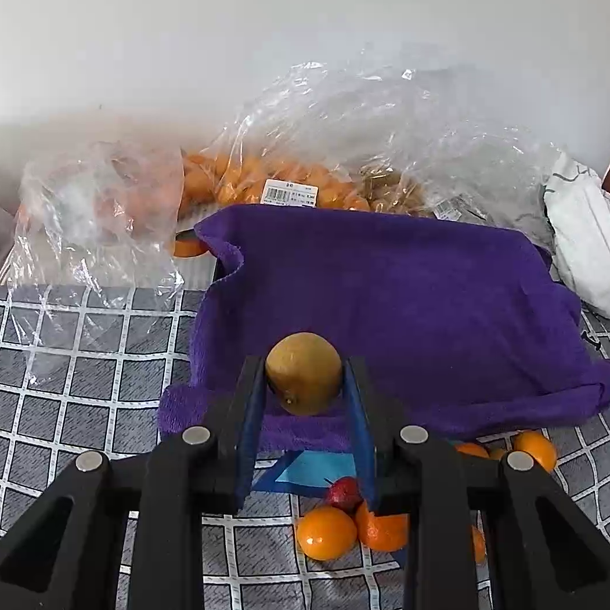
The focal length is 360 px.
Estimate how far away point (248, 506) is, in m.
0.186
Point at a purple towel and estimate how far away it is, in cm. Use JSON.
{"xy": [461, 325], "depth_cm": 29.5}
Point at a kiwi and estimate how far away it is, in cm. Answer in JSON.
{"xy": [303, 365], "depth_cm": 11.0}
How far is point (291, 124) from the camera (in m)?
0.363
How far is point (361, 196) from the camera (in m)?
0.385
